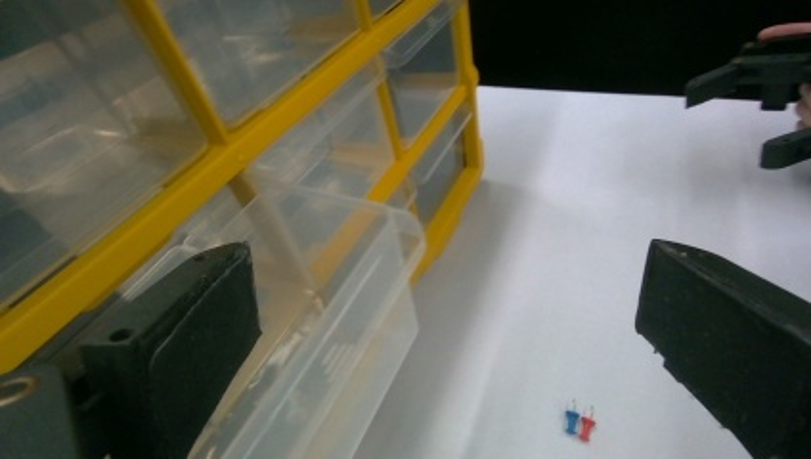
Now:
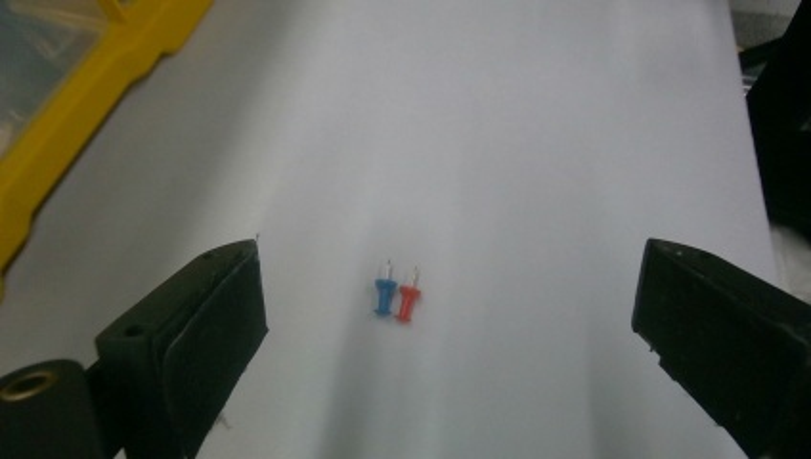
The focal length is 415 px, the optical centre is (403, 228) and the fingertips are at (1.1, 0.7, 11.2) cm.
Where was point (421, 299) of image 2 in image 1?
[595, 427]
